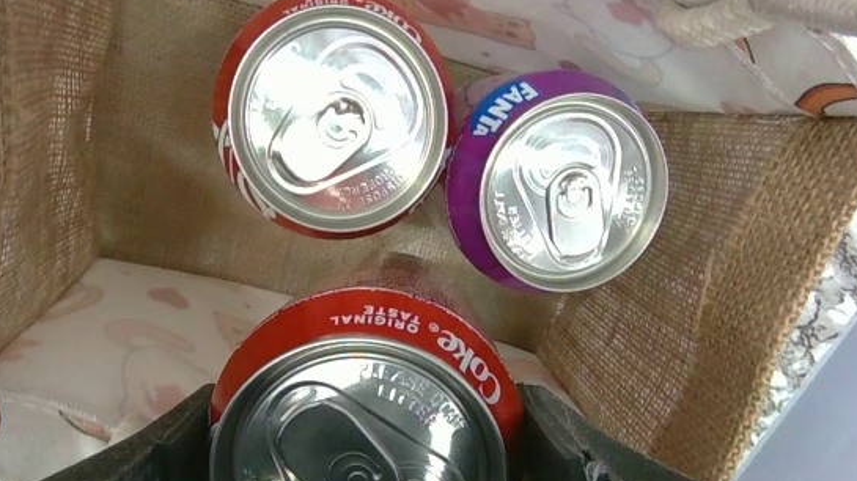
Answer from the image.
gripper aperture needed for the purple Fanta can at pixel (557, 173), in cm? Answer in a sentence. A gripper closing on the purple Fanta can at pixel (557, 173) needs an opening of about 6.1 cm.
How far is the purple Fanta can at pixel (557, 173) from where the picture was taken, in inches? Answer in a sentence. The purple Fanta can at pixel (557, 173) lies at roughly 6.6 in from the camera.
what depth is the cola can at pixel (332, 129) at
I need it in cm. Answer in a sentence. The range from the camera to the cola can at pixel (332, 129) is 15.1 cm.
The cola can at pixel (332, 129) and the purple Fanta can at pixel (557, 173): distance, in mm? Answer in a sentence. The straight-line distance between the cola can at pixel (332, 129) and the purple Fanta can at pixel (557, 173) is 62 mm.
